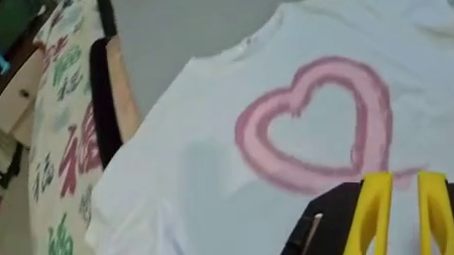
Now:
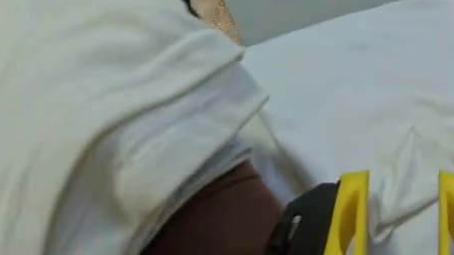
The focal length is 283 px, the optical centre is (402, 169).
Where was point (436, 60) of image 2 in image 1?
[396, 232]
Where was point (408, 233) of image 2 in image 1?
out of view
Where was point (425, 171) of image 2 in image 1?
out of view
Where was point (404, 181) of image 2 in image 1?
out of view
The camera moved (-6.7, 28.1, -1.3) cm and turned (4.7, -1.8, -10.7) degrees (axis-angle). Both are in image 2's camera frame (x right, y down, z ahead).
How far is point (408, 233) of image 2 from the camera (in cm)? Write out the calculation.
Same point in image 1: out of view, so can't triangulate
Depth ~ 28.2 cm
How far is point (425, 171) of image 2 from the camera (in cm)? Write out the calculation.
Same point in image 1: out of view, so can't triangulate
Depth ~ 31.2 cm
